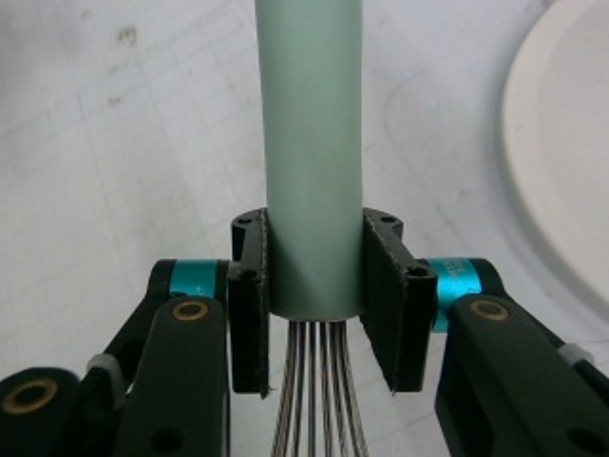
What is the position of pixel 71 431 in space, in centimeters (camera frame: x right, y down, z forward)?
(-2.8, 2.5, 4.7)

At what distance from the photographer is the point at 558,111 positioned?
183 millimetres

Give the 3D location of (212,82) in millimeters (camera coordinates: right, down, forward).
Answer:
(-56, -88, 245)

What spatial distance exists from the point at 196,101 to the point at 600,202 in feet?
0.666

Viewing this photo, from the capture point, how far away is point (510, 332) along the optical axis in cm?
6.5

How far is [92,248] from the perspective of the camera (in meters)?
0.220

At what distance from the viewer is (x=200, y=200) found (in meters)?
0.217

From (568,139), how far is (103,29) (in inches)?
11.64

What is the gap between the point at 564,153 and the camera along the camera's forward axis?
6.91 inches

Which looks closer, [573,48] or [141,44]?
[573,48]

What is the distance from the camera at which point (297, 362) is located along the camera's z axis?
0.093 m

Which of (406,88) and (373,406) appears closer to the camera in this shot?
(373,406)

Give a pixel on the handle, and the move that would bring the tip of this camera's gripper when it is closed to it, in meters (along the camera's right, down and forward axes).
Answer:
(313, 143), offset (0.002, -0.025, -0.023)

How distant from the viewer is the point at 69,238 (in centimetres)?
22.6

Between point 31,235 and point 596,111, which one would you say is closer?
point 596,111

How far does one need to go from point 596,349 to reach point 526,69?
120mm

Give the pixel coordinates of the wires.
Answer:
(314, 400)

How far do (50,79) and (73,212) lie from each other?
0.389ft

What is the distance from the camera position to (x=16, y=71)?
293 mm
